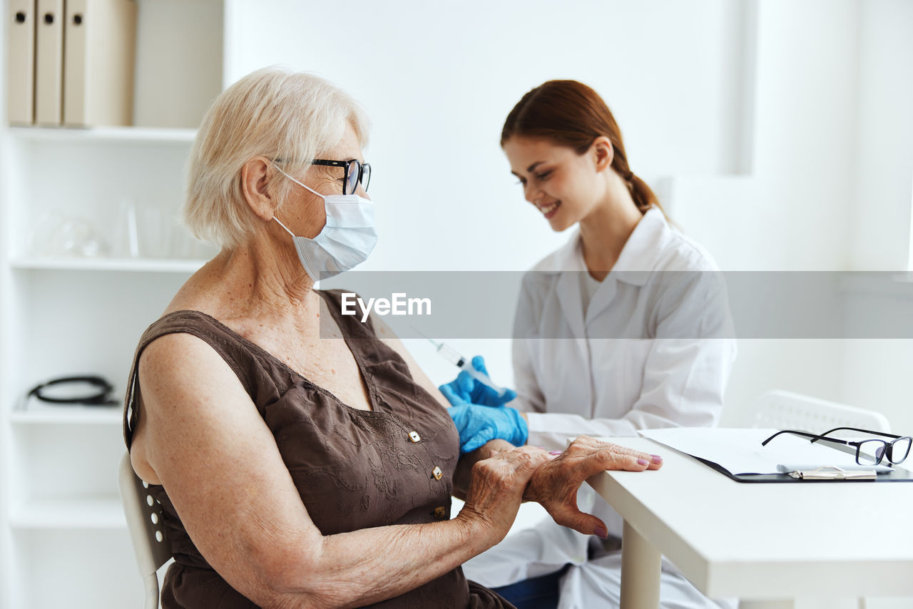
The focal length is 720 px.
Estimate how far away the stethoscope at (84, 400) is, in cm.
215.6
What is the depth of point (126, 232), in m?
2.115
